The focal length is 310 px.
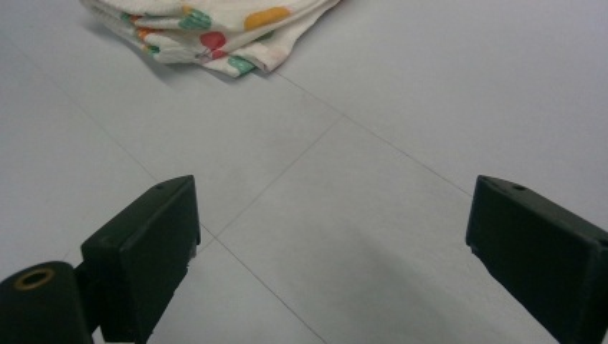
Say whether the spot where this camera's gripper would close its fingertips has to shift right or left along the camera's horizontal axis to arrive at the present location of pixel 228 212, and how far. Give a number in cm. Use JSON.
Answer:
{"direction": "left", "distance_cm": 4.3}

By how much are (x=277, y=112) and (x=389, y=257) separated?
9.5cm

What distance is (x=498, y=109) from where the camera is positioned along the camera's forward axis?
175 millimetres

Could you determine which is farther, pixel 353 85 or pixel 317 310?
pixel 353 85

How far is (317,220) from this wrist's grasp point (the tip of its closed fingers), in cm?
3.3

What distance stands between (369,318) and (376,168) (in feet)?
0.226

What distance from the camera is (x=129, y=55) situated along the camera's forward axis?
0.195 meters

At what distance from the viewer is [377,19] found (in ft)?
0.709

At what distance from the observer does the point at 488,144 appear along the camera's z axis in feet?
0.535

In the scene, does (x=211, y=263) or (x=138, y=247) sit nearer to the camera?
(x=138, y=247)

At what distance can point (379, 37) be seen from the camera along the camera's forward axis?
206 mm

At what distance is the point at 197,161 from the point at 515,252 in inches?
5.32

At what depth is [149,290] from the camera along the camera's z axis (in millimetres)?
68

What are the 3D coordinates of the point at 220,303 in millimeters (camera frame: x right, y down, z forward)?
(-33, 52, 123)

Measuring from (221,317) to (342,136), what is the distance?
101 mm

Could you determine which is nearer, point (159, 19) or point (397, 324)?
point (397, 324)

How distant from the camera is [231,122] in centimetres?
16.9

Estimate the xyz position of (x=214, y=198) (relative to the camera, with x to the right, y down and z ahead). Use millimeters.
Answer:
(-42, 13, 146)

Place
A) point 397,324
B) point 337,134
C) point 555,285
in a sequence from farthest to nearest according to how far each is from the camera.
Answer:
1. point 337,134
2. point 397,324
3. point 555,285

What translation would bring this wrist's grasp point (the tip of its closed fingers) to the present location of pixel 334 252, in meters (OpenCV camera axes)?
(0.005, 0.028, 0.021)

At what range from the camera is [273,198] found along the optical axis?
0.146 m

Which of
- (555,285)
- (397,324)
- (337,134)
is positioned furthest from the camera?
(337,134)

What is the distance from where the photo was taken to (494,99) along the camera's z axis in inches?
7.06

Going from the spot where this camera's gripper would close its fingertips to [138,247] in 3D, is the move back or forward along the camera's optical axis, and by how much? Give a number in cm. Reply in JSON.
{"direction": "back", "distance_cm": 4.8}

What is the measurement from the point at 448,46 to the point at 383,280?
0.159 metres

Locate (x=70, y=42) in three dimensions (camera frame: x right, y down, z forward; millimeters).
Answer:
(-151, -84, 200)

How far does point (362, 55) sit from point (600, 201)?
14.5cm
